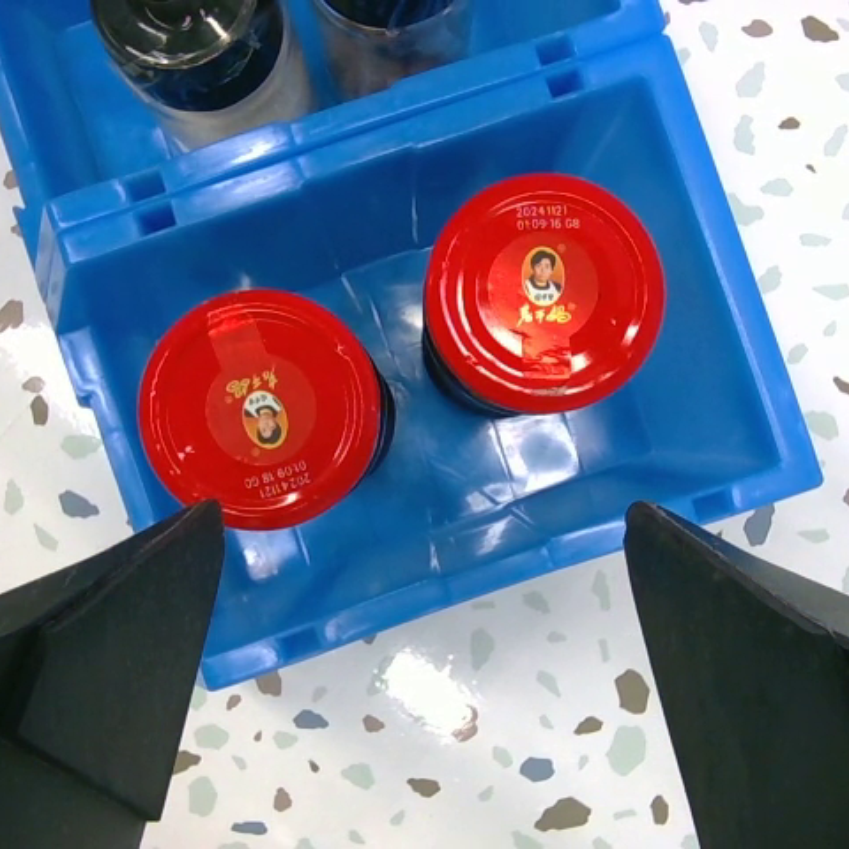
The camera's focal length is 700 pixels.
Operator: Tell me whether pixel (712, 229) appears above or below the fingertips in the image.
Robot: above
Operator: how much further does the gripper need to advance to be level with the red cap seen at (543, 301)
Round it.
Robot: roughly 7 centimeters
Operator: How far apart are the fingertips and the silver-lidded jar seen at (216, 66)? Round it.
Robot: roughly 16 centimeters
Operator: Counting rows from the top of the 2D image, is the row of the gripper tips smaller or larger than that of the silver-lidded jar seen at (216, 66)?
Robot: larger
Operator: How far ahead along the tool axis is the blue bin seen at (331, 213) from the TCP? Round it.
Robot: roughly 13 centimeters
